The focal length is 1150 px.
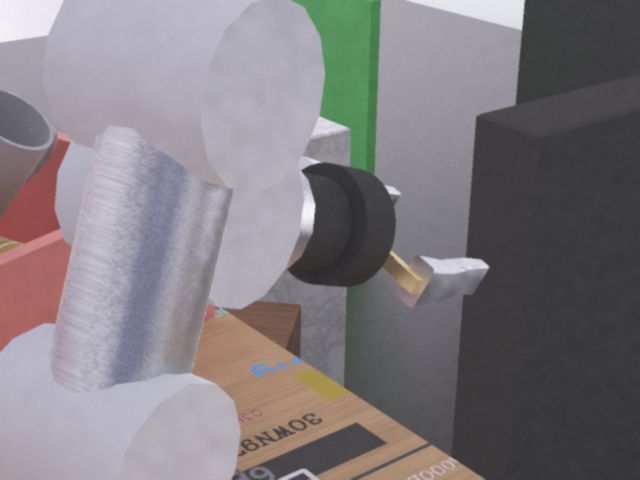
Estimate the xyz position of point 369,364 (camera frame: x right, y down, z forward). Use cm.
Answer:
(11.7, 29.4, 271.3)

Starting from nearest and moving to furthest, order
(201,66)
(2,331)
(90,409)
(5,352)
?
(201,66) < (90,409) < (5,352) < (2,331)

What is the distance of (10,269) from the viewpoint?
28.00 inches

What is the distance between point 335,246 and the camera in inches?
26.62

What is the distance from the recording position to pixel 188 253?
52.6cm

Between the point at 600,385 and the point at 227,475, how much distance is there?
108.4 cm

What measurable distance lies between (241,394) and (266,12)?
0.362 meters

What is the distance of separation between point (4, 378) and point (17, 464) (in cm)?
4.1

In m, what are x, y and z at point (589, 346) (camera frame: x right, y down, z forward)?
(0.355, 0.140, 1.512)

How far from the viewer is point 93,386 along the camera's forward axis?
52.4 cm

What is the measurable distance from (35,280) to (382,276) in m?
2.454

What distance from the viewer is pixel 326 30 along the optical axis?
3.216m

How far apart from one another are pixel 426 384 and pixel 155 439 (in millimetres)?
2156

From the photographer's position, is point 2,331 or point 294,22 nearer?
point 294,22

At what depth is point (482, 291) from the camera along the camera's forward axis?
4.728ft

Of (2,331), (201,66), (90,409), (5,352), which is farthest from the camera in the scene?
(2,331)

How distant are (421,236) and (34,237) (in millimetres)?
2494

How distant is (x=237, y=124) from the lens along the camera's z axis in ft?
1.658

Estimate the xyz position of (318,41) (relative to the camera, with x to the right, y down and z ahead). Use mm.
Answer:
(-1, -93, 540)

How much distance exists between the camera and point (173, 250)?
1.708ft

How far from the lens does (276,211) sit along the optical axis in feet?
1.984

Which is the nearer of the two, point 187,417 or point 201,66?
point 201,66

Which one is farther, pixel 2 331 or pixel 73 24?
pixel 2 331
